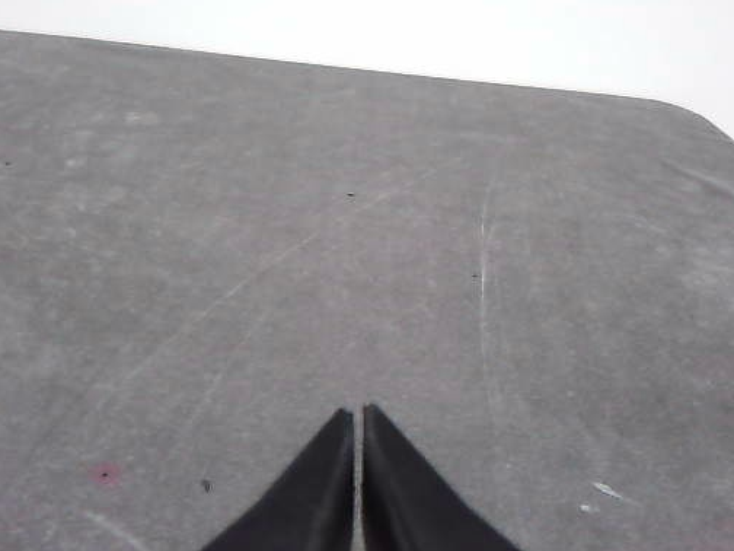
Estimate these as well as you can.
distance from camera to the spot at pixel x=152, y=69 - 62 cm
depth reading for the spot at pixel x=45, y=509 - 23 cm
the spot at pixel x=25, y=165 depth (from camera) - 43 cm
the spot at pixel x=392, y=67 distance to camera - 70 cm
